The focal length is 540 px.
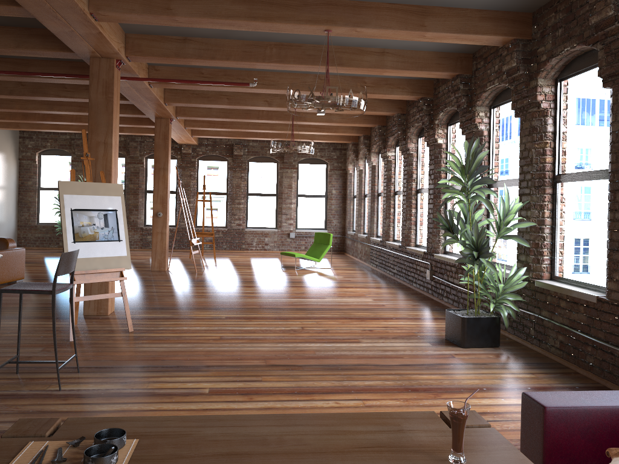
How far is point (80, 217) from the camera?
5.51m

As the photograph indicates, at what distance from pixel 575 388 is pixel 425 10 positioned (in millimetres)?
3673

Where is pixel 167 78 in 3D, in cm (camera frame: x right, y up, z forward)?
(-194, 175, 728)

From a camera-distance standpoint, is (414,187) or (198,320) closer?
(198,320)

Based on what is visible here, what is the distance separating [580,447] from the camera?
2106 millimetres

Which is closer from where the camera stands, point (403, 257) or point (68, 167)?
point (403, 257)

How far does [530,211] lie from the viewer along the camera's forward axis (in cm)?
546

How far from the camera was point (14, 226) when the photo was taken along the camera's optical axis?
48.8ft

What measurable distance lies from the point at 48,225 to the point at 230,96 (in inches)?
344

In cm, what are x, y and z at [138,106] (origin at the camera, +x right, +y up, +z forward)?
(-303, 180, 950)

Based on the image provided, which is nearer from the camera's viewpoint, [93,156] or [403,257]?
[93,156]

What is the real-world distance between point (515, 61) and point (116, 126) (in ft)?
15.1

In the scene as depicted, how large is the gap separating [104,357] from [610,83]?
4.81 m

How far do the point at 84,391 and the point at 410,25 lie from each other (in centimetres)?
432

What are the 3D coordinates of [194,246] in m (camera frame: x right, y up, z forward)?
(-3.33, -1.15, 15.59)

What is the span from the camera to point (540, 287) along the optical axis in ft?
17.2

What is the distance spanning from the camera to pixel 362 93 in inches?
202

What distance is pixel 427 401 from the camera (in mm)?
3790

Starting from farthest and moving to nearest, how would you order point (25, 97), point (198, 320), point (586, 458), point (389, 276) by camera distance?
point (389, 276), point (25, 97), point (198, 320), point (586, 458)

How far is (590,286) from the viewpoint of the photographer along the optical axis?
4721 mm

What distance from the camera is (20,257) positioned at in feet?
28.8

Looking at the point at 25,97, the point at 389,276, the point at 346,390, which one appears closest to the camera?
the point at 346,390

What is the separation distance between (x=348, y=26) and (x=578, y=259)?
10.1 feet
